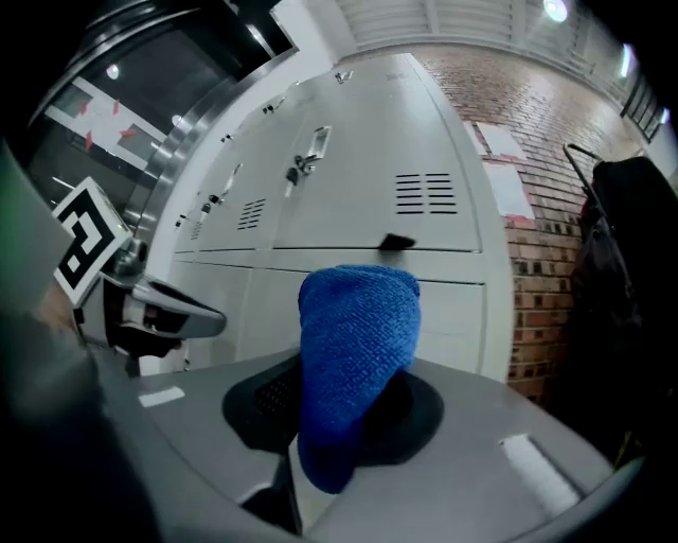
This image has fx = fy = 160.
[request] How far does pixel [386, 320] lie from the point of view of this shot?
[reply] Approximately 6.5 cm.
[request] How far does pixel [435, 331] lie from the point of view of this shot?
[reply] Approximately 12.4 cm.
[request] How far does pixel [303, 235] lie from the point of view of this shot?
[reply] Approximately 20.8 cm.
